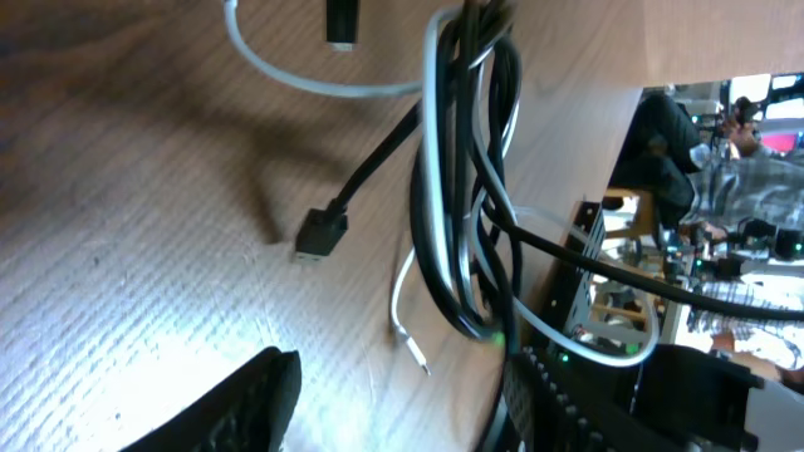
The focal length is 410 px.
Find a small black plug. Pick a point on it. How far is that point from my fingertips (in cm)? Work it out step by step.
Where the fingertips would meet: at (400, 370), depth ≈ 9.5 cm
Small black plug: at (324, 226), depth ≈ 18.2 cm
Forward = object depth − fingertip depth = 18.2 − 9.5 = 8.7 cm
Right of the fingertips ≈ -3.5 cm
Down from the fingertips ≈ -3.4 cm
Total distance = √(forward² + right² + down²) = √(8.7² + (-3.5)² + (-3.4)²) = 10.0 cm
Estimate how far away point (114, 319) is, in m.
0.129
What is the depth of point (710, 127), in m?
1.868
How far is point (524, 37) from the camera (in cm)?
32.5
